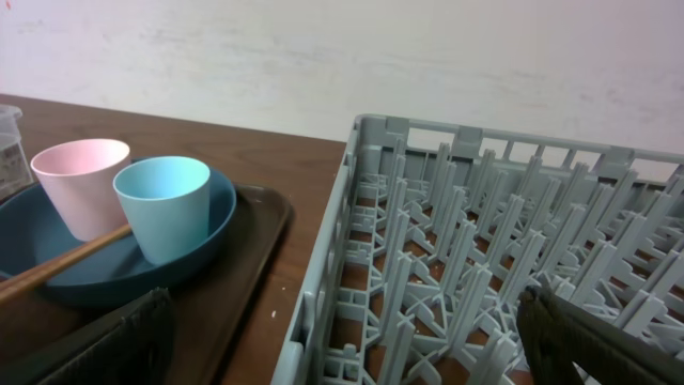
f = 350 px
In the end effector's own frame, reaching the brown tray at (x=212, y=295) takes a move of 112 mm left, 139 mm down and 165 mm forward.
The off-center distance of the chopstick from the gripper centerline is 207 mm left.
